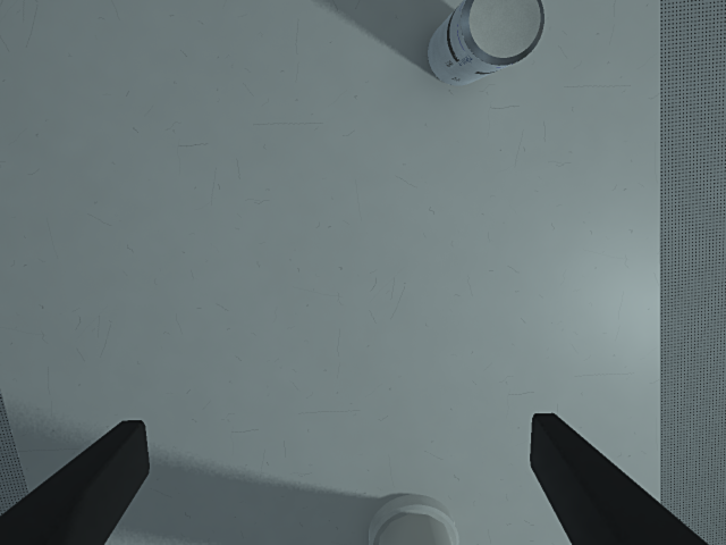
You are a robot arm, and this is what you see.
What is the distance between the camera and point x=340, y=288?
~52.1 cm.
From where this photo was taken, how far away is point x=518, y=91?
~49.1 cm.
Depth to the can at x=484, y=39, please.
~35.3 cm.
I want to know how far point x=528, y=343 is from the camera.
~54.3 cm.
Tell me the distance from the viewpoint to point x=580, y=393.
~55.8 cm.
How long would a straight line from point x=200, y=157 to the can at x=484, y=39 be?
~26.0 cm.
